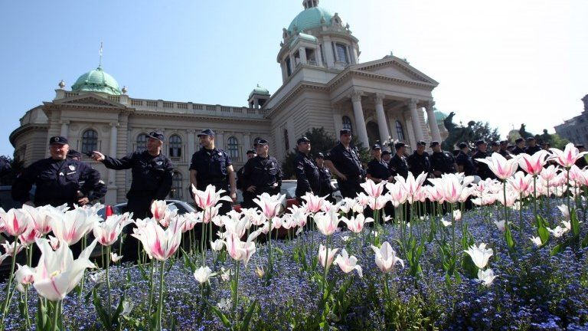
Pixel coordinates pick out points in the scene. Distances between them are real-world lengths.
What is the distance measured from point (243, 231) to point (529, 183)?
233cm

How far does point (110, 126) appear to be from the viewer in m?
30.2

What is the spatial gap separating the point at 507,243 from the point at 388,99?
33.5 m

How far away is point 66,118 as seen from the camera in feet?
94.5

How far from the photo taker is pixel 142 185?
4.79 meters

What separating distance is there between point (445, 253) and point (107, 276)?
2464mm

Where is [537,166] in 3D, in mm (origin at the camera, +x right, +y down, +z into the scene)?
(1792, 8, 2406)

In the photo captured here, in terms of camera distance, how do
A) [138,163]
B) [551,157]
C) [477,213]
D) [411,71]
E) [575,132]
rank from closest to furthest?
[551,157] < [138,163] < [477,213] < [411,71] < [575,132]

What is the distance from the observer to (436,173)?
8.49 metres

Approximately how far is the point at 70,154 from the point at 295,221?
494 centimetres

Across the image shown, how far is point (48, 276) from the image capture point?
924 millimetres

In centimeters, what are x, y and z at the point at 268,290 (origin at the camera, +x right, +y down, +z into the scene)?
(-17, 83, 220)

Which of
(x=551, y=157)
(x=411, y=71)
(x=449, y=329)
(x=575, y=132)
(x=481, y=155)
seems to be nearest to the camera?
(x=449, y=329)

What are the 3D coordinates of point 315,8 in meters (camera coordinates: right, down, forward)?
(3.00, -21.66, 45.09)

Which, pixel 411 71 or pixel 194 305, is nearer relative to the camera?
pixel 194 305

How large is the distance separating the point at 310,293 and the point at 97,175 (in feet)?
13.7

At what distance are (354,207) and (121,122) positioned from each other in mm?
32830

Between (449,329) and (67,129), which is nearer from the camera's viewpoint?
(449,329)

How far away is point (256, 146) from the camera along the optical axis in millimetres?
6488

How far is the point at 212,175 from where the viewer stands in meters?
5.42

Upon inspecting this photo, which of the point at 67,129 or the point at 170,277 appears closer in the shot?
the point at 170,277

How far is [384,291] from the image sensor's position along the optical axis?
80.4 inches

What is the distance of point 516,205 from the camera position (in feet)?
18.4
